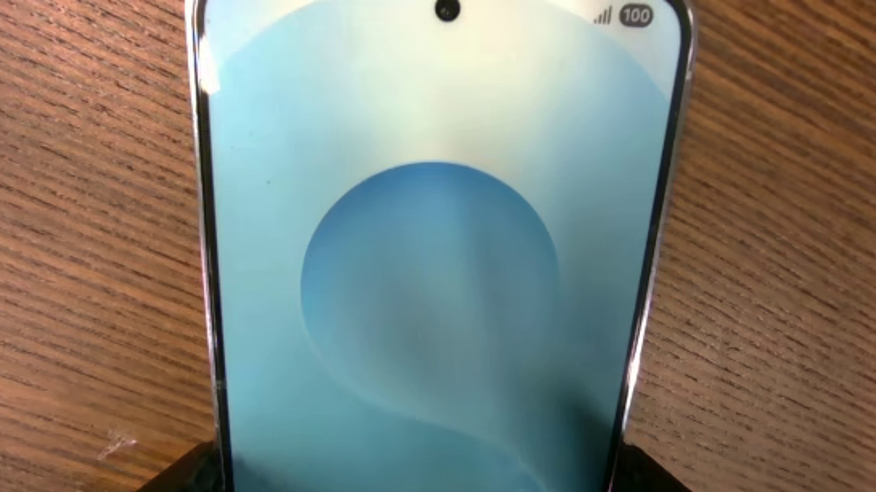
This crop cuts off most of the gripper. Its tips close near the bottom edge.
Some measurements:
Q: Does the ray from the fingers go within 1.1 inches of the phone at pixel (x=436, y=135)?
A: no
